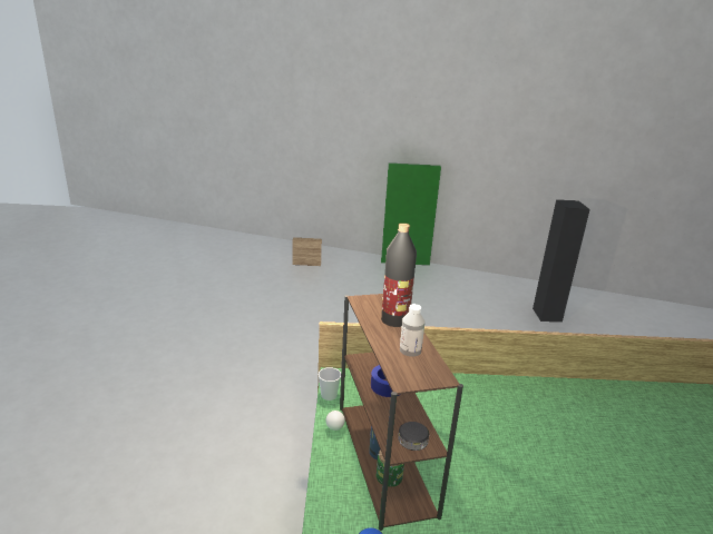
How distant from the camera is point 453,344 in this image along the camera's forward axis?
212.0 centimetres

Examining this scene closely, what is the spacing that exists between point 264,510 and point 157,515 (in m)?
0.469

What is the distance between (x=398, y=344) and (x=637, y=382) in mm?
1297

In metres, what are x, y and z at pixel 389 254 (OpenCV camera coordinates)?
(0.094, -0.037, 1.496)

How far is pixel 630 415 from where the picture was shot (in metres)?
1.985

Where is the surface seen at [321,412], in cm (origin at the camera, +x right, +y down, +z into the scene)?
(-12.9, 53.4, 191.5)

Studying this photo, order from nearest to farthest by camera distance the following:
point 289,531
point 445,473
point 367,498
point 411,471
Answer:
1. point 445,473
2. point 367,498
3. point 411,471
4. point 289,531

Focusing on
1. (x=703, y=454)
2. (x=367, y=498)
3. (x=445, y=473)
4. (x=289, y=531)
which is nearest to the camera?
(x=445, y=473)

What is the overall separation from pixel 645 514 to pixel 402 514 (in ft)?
2.419

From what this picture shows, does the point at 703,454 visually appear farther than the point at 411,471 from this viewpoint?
Yes

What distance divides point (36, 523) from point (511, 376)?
7.011 feet

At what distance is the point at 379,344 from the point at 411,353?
102 mm

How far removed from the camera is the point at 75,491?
7.927ft

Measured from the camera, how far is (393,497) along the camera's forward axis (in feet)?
5.152

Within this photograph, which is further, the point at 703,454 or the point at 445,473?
the point at 703,454

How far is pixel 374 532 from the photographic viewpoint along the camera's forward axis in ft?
4.397

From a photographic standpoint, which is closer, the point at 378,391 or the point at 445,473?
the point at 445,473

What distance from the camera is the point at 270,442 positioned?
276.3 cm

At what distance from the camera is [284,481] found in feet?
8.302

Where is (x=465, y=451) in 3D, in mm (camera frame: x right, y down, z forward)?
(369, 627, 1771)

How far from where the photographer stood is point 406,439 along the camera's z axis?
1422 millimetres

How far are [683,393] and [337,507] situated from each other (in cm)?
152.8

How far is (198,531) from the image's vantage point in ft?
7.408
